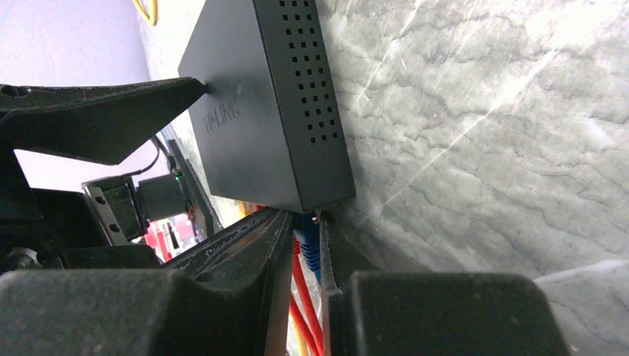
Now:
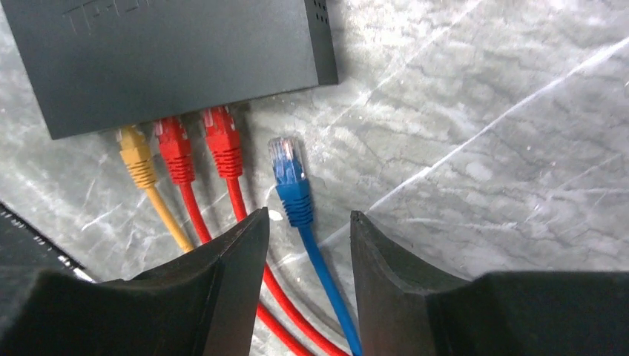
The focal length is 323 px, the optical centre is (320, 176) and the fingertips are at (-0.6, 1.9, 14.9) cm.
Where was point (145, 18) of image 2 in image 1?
[227, 130]
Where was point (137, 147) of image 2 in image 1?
[244, 212]
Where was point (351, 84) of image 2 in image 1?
[366, 193]
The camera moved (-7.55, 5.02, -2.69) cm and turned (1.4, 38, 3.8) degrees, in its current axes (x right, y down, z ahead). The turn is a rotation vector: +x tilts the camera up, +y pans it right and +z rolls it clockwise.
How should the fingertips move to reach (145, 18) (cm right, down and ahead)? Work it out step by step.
Same point in image 1: (227, 130)
Lens distortion: small
Corrected for the turn = (227, 130) rotated by (-1.4, -38, -3.8) degrees = (-130, 132)
Disparity in x = -130 - 145 = -275 px
Pixels from centre = -130 - 320 = -450 px
Depth = (focal length · move right - pixels from centre · move ahead) / disparity = (323 · (-7.55) - (-450) · (-2.69)) / (-275) = (-2438.65 - 1210.5) / (-275) = -3649.15 / (-275) = 13.3 cm
Right of the camera = (x - centre x) · depth / focal length = (145 - 320) · 13.3 / 323 = -7.2 cm
Down from the camera = (y - centre y) · depth / focal length = (18 - 176) · 13.3 / 323 = -6.5 cm
Offset = (right, down, depth) - fingertips = (-7.2, -6.5, 13.3) - (-0.6, 1.9, 14.9) = (-6.6, -8.4, -1.6) cm
Between the fingers? no
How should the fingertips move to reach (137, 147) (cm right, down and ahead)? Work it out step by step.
Same point in image 1: (244, 212)
Lens distortion: small
Corrected for the turn = (244, 212) rotated by (-1.4, -38, -3.8) degrees = (-78, 260)
Disparity in x = -78 - 137 = -215 px
Pixels from centre = -78 - 320 = -398 px
Depth = (focal length · move right - pixels from centre · move ahead) / disparity = (323 · (-7.55) - (-398) · (-2.69)) / (-215) = (-2438.65 - 1070.62) / (-215) = -3509.27 / (-215) = 16.3 cm
Right of the camera = (x - centre x) · depth / focal length = (137 - 320) · 16.3 / 323 = -9.2 cm
Down from the camera = (y - centre y) · depth / focal length = (147 - 176) · 16.3 / 323 = -1.5 cm
Offset = (right, down, depth) - fingertips = (-9.2, -1.5, 16.3) - (-0.6, 1.9, 14.9) = (-8.6, -3.4, 1.4) cm
Between the fingers? no
